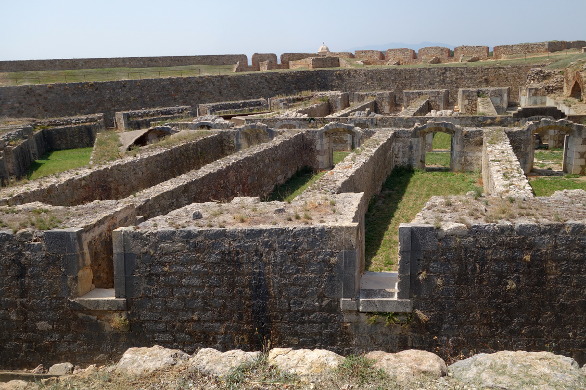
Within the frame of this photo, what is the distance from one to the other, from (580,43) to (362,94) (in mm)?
20794

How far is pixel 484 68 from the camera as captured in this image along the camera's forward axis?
3691 centimetres

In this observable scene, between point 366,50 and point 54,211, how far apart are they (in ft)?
138

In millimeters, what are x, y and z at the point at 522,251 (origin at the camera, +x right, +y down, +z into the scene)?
(2889, 716, 5773)

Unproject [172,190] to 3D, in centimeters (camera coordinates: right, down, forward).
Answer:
(-249, -10, 948)

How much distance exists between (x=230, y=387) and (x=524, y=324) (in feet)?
13.2

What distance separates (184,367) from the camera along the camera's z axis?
4320 millimetres

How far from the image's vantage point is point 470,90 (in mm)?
31000

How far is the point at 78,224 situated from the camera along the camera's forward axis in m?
6.68

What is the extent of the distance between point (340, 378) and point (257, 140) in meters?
17.0

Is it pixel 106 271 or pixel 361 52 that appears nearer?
pixel 106 271

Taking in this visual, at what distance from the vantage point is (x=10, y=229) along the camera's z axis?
6531 mm

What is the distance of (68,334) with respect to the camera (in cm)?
658

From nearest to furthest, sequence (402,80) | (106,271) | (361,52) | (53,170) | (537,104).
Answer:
1. (106,271)
2. (53,170)
3. (537,104)
4. (402,80)
5. (361,52)

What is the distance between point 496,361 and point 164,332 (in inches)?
171

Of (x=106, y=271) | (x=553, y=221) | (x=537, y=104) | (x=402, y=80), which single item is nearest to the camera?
(x=553, y=221)

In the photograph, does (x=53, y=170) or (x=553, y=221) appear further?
(x=53, y=170)

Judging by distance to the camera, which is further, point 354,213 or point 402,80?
point 402,80

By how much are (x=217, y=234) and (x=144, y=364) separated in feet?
6.87

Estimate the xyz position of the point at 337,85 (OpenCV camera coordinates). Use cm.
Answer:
(398, -984, 4106)

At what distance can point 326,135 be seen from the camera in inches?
719

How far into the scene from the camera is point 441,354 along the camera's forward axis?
20.0ft

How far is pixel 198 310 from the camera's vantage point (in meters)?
6.34
